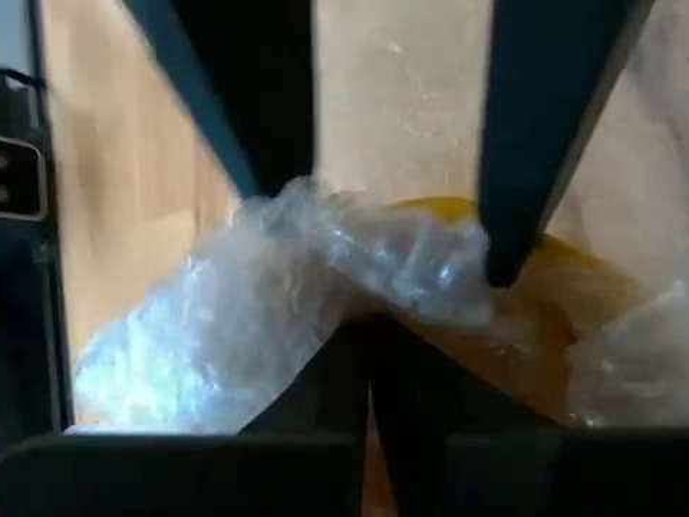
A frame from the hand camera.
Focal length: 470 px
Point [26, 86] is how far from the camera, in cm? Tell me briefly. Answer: Estimated at 24 cm.
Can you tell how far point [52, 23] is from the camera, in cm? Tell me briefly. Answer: Close to 23 cm.
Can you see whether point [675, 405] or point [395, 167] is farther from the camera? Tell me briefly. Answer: Point [395, 167] is deeper.
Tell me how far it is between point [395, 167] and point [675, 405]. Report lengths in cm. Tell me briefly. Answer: Approximately 11 cm.
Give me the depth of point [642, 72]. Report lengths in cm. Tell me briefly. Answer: Looks like 14 cm.
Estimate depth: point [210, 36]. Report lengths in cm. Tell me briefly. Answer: 6 cm or so.
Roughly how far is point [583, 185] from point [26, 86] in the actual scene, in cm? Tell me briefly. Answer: Approximately 27 cm.
